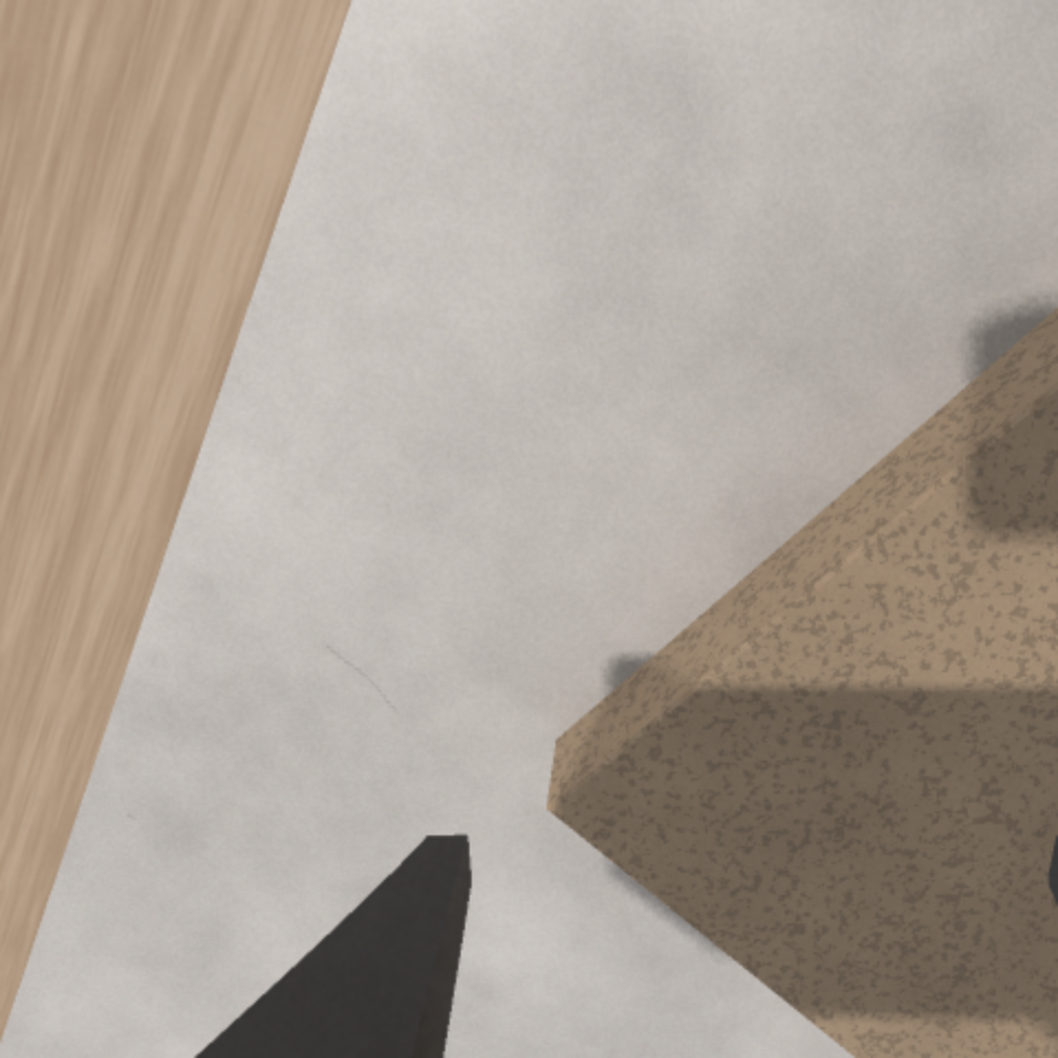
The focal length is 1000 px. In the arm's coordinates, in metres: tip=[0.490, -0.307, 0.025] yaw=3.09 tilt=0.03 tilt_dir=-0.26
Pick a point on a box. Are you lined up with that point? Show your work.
Box: pixel (1012, 664)
Going straight down, the gripper lands at: (719, 592)
Error right in the image ≈ 0.051 m
Error up in the image ≈ -0.001 m
Image right, in the arm's axes = (cos(yaw), sin(yaw)) = (cos(3.09), sin(3.09)) = (-0.999, 0.052)
Image up, in the arm's axes = (-sin(yaw), cos(yaw)) = (-0.052, -0.999)
Move = error right * image right + error up * image up = 0.051 * (-0.999, 0.052) + (-0.001) * (-0.052, -0.999) = (-0.051, 0.004) m
New position = tip + move = (0.490, -0.307) + (-0.051, 0.004) = (0.439, -0.303) m
Length of the move = sqrt((-0.051)^2 + 0.004^2) = 0.051 m
Lined up (within 0.02 m)? 0.051 >= 0.02, so no
